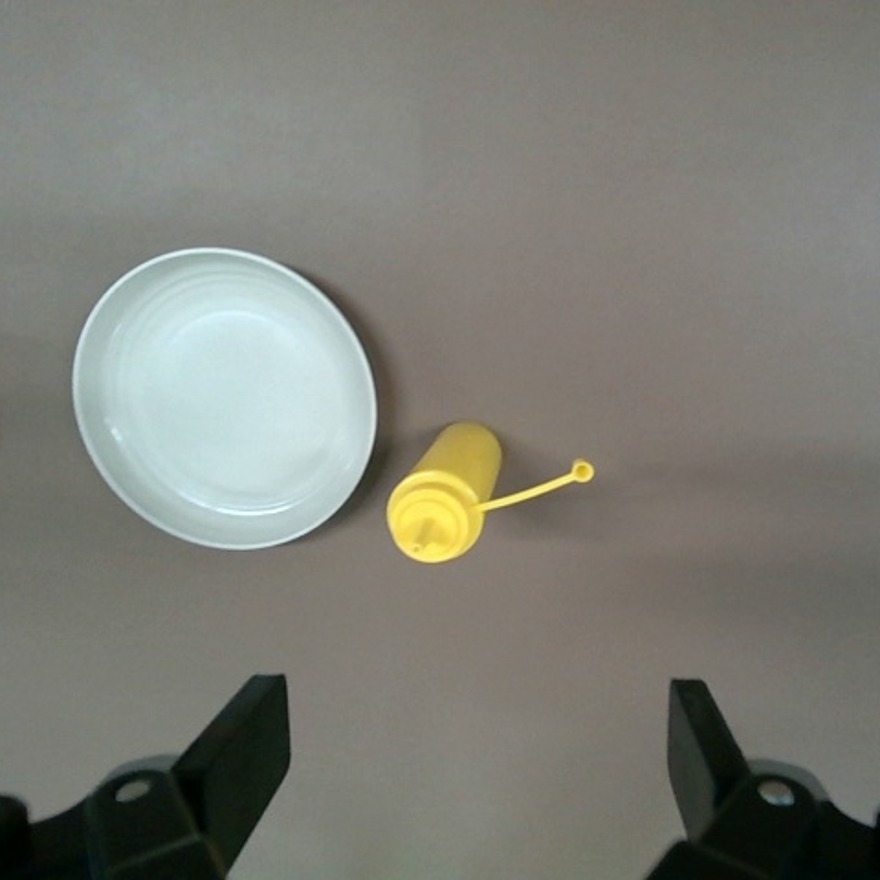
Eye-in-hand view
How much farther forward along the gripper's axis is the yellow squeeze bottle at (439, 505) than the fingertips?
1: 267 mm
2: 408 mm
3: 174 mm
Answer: 3
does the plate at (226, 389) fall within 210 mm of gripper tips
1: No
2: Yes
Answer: 1
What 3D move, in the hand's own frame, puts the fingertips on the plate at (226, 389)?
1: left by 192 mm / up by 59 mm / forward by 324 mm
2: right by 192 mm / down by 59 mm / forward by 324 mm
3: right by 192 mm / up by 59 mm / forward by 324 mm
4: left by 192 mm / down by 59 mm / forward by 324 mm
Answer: 1
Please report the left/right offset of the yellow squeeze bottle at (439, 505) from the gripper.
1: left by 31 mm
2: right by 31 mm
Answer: 1
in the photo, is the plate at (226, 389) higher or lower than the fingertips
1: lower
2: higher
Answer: 2
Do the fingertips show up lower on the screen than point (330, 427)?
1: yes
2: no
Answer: 1
